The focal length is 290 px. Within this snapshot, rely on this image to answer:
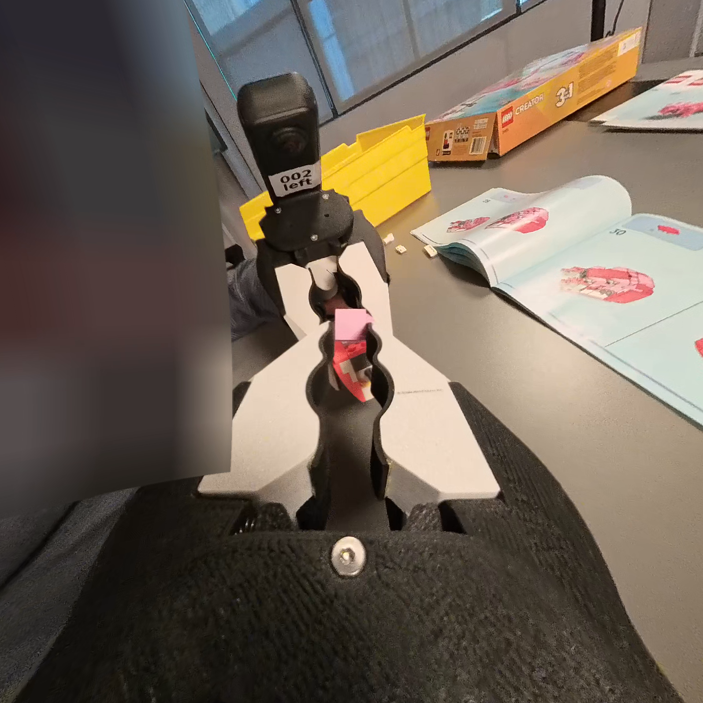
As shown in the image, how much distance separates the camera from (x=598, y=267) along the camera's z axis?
0.219 metres

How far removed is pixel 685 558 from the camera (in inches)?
4.28

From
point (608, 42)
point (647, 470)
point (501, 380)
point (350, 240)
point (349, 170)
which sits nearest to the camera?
point (647, 470)

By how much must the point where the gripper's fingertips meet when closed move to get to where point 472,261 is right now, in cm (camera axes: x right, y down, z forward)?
(11.1, -6.9, 11.7)

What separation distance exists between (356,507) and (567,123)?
0.616 meters

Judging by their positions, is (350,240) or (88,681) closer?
(88,681)

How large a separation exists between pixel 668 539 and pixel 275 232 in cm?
27.2

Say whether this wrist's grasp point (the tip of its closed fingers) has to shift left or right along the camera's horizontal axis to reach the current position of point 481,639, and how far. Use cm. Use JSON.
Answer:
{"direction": "right", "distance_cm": 1.9}

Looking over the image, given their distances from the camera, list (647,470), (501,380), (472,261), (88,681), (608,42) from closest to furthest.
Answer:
(88,681) → (647,470) → (501,380) → (472,261) → (608,42)

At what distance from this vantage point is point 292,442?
7.5cm

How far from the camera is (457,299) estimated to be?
0.875ft

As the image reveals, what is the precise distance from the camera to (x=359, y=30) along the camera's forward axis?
2.258 meters

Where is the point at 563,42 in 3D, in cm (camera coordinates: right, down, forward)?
(168.7, -245.5, 234.4)

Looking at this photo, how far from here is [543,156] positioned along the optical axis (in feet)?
1.330

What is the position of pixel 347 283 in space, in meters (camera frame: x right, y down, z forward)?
(-0.003, -0.051, 0.225)

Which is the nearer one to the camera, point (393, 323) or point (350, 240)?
point (350, 240)

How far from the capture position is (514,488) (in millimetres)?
64

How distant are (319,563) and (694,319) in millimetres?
238

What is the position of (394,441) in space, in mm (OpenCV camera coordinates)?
(11, 23, 75)

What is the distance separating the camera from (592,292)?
0.682ft

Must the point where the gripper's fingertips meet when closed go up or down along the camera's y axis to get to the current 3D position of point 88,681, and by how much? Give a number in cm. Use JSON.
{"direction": "down", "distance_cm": 5.6}

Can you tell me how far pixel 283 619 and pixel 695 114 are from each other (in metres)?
0.543

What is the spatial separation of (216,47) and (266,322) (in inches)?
120.53

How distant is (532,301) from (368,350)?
0.541 ft

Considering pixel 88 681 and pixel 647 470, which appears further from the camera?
pixel 647 470

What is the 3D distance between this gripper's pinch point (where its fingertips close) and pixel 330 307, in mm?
137

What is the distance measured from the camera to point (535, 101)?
43.6 cm
